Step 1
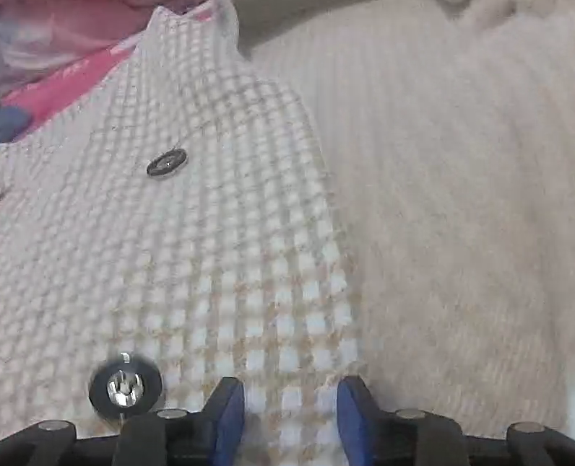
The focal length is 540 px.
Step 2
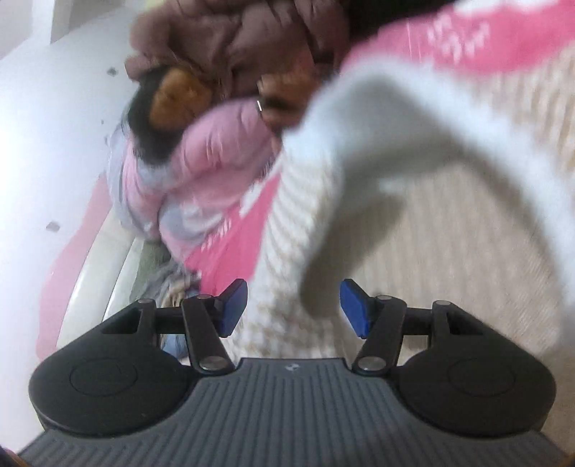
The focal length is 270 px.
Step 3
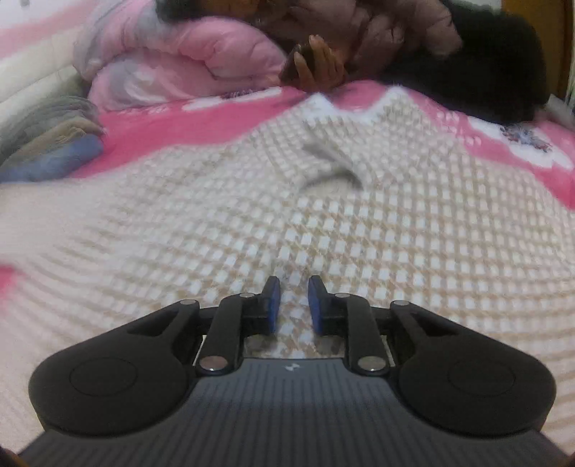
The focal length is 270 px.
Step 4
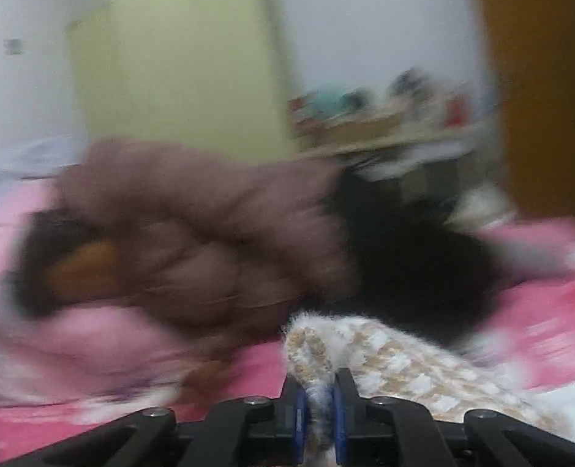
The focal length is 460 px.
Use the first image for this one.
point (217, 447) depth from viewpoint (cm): 8.9
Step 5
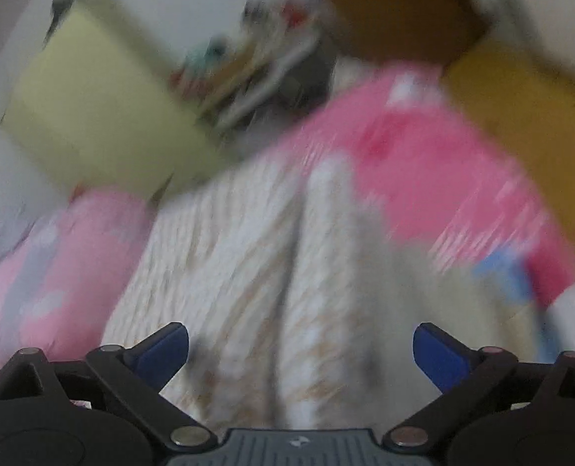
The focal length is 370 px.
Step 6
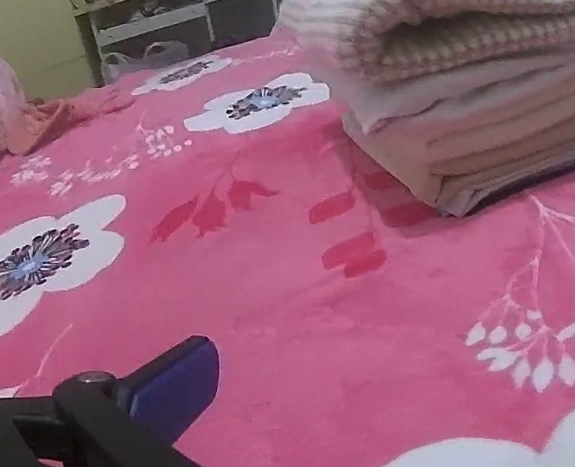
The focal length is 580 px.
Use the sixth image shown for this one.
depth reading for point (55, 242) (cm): 63.0
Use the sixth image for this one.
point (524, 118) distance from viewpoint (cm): 44.5
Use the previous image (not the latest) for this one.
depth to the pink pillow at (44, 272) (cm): 94.7
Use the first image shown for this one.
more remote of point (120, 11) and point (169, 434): point (120, 11)
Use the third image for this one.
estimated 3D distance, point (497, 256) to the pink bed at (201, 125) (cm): 45.2
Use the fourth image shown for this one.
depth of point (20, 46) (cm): 186.4
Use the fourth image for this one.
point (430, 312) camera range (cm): 68.0
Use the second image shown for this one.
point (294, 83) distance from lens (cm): 29.9
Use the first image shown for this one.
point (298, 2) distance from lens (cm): 50.9
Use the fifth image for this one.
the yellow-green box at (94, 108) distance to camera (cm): 185.8
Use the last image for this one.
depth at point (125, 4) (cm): 216.3
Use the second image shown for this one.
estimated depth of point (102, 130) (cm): 135.3
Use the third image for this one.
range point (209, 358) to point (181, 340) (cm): 1.4
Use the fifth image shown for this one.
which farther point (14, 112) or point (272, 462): point (14, 112)
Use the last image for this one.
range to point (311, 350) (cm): 36.6
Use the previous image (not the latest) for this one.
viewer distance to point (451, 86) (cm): 173.7
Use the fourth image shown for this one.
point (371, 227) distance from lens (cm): 70.6
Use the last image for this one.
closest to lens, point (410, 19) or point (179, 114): point (410, 19)
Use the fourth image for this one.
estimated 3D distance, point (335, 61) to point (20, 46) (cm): 160.3
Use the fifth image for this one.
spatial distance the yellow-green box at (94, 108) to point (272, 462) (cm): 225.0
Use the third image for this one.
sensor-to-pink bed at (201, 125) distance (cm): 42.0
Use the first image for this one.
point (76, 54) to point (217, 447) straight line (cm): 91.1
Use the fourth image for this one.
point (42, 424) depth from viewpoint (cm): 71.9
